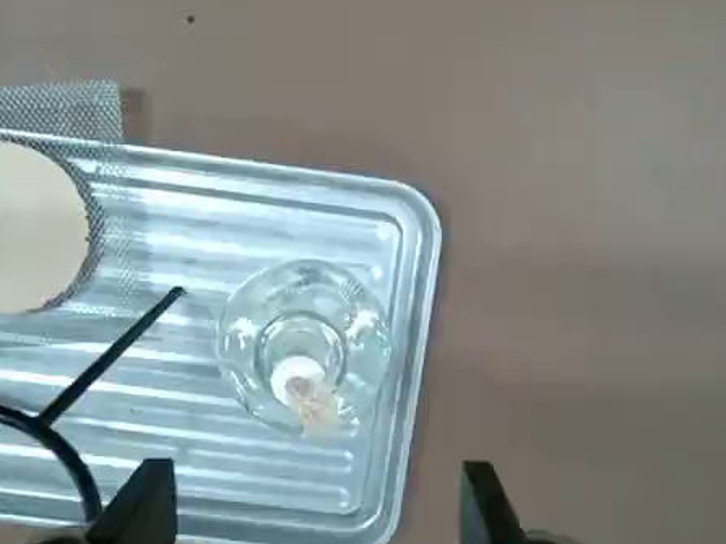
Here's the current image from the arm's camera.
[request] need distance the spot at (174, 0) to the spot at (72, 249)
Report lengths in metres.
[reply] Roughly 0.131 metres.
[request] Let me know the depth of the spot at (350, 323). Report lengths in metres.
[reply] It's about 0.323 metres away.
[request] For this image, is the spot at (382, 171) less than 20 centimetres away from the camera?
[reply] No
